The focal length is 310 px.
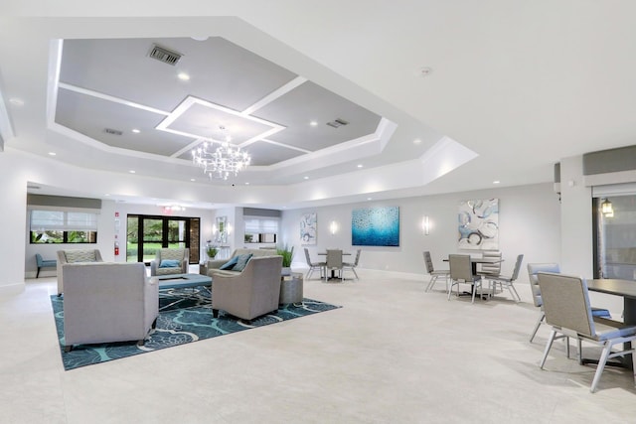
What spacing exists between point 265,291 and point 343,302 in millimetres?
1946

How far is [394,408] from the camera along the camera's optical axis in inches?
94.0

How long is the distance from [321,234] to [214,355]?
951 cm

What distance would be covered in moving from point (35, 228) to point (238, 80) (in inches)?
380

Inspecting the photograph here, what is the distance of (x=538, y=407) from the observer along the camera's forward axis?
7.95 feet

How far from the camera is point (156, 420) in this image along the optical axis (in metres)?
2.20

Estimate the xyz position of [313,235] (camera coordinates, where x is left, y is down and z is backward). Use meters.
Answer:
(0.19, 0.99, -13.04)

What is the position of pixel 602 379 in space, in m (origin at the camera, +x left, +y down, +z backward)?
(-2.65, 1.56, -2.93)

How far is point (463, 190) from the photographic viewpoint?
875cm

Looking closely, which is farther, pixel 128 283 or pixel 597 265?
pixel 597 265

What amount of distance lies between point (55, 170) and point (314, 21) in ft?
29.3

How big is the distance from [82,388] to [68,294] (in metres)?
1.24

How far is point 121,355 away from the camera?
3.35 m

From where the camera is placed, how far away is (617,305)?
4.97 m

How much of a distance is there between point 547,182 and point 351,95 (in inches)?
259

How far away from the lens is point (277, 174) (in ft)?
34.0

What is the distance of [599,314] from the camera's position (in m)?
3.54

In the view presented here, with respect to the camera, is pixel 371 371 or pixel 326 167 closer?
pixel 371 371

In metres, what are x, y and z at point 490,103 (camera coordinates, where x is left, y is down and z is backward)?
(-1.80, -1.13, -3.29)

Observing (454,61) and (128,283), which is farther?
(128,283)

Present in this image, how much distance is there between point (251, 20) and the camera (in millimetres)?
2145

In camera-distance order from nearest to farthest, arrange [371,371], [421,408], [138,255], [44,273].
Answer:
[421,408], [371,371], [44,273], [138,255]

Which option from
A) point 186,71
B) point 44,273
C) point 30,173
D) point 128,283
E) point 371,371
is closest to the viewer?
point 371,371
